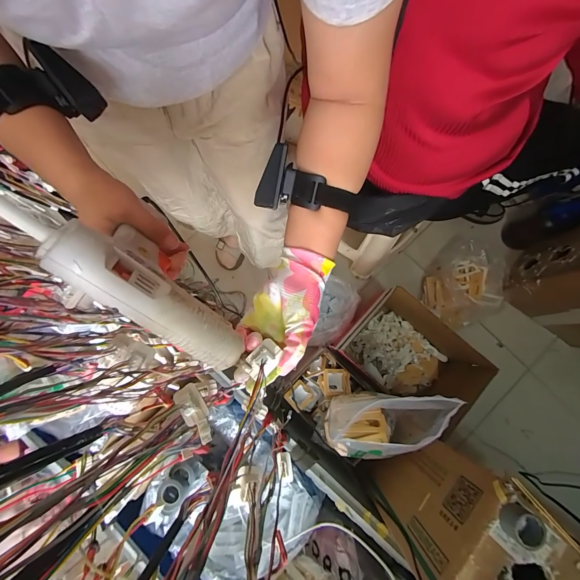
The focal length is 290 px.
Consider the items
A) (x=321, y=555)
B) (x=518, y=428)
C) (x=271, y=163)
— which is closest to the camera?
(x=271, y=163)

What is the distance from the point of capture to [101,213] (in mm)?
265

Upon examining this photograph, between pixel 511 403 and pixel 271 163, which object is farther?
pixel 511 403

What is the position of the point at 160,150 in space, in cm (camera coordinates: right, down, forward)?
(-22.8, -24.5, 51.7)

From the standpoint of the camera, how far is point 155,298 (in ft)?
0.76

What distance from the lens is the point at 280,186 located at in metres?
0.33

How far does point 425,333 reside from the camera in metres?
1.01

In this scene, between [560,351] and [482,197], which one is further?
[560,351]

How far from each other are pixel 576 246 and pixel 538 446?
0.71 metres

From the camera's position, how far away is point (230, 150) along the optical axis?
1.642 ft

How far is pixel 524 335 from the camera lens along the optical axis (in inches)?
42.88

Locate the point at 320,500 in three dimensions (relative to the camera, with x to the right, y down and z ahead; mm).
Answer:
(87, 593, 830)

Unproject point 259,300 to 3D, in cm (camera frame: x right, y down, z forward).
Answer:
(-3.7, 1.2, 35.0)

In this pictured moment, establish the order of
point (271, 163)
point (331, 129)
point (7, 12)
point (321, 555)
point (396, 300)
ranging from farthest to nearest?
point (396, 300) > point (321, 555) > point (271, 163) > point (331, 129) > point (7, 12)

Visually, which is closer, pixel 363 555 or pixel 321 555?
pixel 363 555

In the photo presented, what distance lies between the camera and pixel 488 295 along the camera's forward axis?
105.3cm

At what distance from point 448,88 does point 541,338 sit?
3.845 ft

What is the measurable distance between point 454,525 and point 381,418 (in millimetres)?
263

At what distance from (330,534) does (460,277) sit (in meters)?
0.90

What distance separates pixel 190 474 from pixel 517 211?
141.5 centimetres

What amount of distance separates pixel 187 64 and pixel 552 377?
4.775 feet

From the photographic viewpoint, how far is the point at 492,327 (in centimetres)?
105.8

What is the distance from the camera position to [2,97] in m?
0.26
